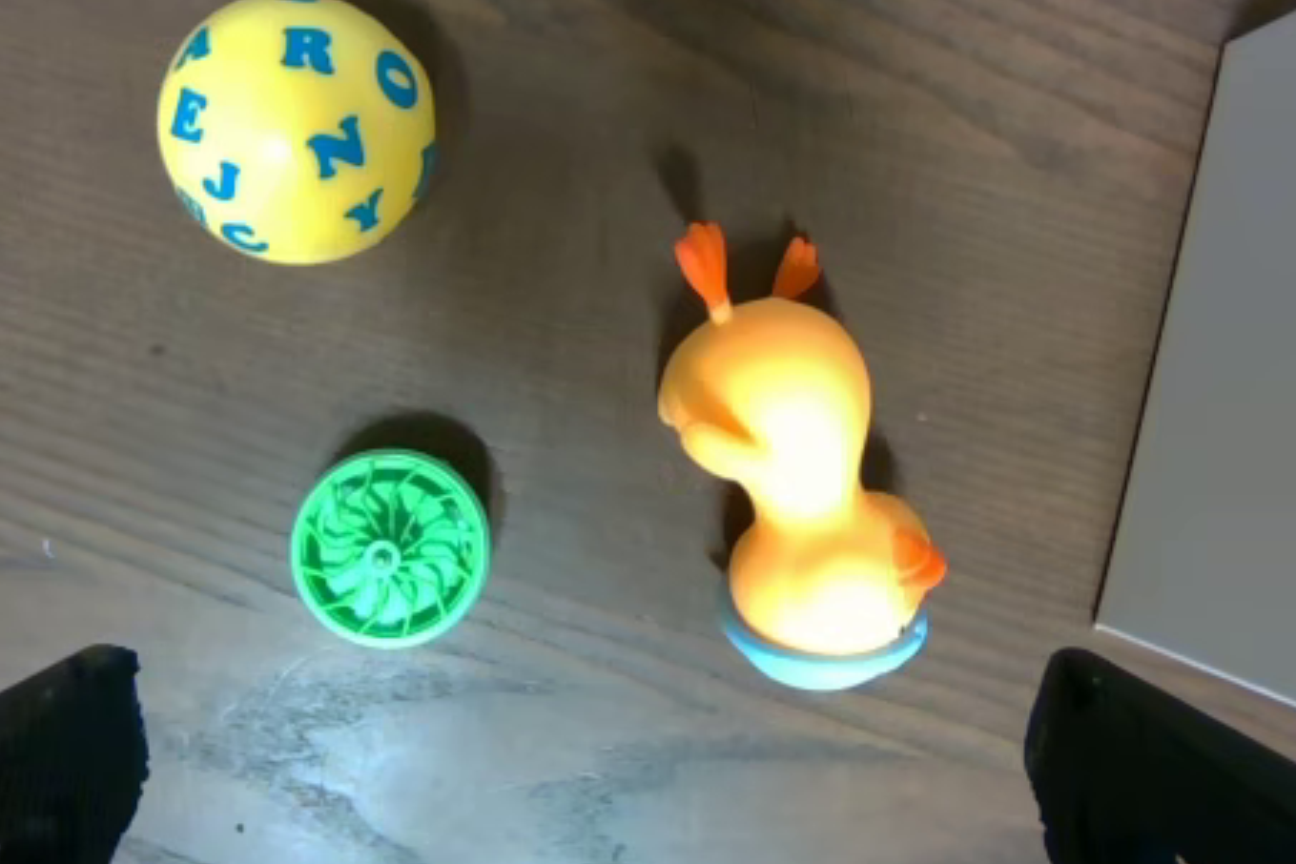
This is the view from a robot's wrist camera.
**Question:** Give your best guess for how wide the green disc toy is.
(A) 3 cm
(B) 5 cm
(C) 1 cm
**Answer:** B

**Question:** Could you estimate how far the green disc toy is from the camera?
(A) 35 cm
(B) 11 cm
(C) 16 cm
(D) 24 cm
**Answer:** D

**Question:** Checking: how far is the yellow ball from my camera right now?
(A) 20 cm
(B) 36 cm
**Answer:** A

